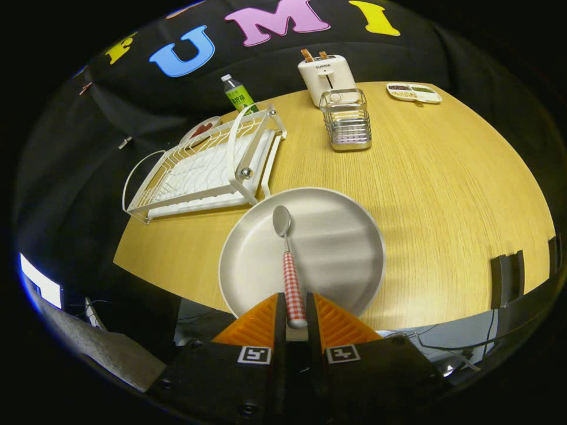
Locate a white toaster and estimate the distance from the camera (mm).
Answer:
(325, 76), 328 mm

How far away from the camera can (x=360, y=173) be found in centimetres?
26.0

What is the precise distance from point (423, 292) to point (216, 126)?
0.776m

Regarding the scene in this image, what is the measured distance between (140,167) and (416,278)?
3.970 ft

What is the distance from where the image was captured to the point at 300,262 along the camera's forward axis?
21.0 cm

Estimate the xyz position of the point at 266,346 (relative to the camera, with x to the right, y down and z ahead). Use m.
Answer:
(-0.009, 0.067, 0.065)

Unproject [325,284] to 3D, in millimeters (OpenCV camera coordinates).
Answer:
(42, 85, 183)

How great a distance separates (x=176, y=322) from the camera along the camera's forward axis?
95.8 cm

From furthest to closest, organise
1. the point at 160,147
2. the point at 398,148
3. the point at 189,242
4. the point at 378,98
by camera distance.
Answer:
the point at 160,147 → the point at 378,98 → the point at 189,242 → the point at 398,148

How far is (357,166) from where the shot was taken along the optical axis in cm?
27.1

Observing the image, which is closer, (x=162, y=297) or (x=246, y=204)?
(x=246, y=204)

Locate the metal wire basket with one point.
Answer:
[348,121]

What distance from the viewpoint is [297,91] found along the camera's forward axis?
0.664m

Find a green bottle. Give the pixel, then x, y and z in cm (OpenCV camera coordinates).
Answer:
[238, 94], at (-14.0, -40.0, 46.1)

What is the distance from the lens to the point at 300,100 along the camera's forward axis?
538mm

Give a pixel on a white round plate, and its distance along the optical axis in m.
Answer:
[326,248], 0.207 m

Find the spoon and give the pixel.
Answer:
(290, 269)

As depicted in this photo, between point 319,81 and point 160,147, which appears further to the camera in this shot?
point 160,147

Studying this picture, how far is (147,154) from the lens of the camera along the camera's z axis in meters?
0.878

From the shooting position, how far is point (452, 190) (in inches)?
7.11

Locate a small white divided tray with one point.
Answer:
(414, 92)

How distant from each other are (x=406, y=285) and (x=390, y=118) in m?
0.375

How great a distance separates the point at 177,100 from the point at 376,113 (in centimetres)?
90.0
